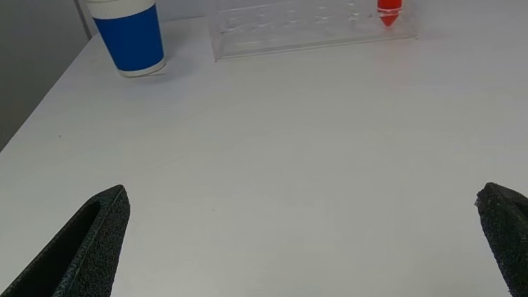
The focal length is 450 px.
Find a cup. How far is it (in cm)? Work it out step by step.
Pixel: (119, 2)
Edges: (103, 39), (156, 13)
Size in pixels = sqrt((156 - 103)**2 + (39 - 13)**2) = 59 px
Real size ~ 6.7 cm
Depth = focal length * real size / size in pixels = 450 * 6.7 / 59 = 51.1 cm
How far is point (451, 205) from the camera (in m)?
0.30
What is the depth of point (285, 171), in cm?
35.3
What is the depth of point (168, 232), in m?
0.32
